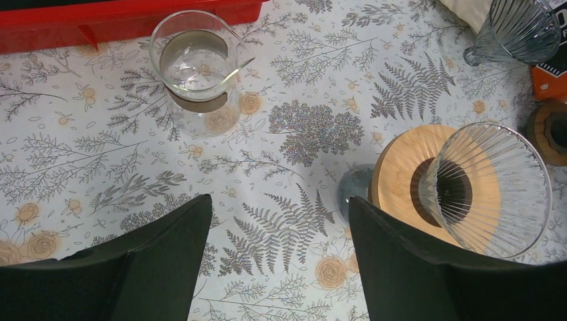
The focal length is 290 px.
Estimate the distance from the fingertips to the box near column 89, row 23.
28.6 centimetres

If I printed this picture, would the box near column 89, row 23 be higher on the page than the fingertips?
yes

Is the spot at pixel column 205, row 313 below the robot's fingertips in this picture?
yes

